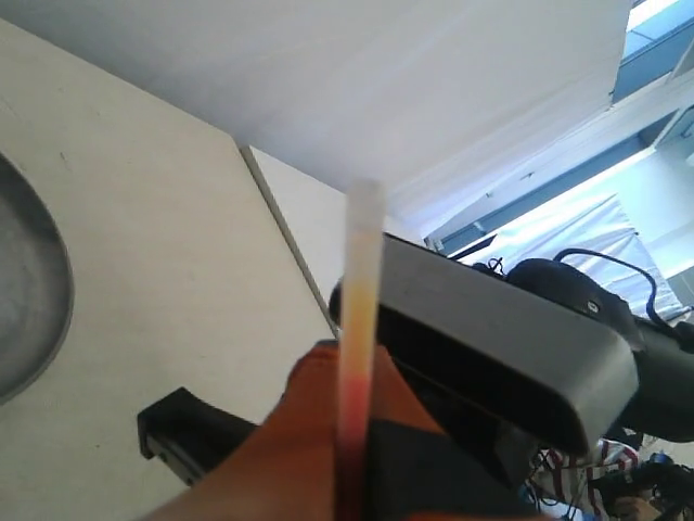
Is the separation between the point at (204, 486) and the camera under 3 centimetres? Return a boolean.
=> false
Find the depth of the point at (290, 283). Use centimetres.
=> I'd estimate 87.7 centimetres.
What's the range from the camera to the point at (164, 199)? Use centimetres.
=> I'd say 67.5 centimetres.
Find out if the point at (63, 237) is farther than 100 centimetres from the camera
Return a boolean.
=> false
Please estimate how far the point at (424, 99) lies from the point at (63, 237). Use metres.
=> The distance is about 1.000 metres.
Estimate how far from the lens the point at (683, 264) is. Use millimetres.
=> Somewhere near 4210 millimetres.
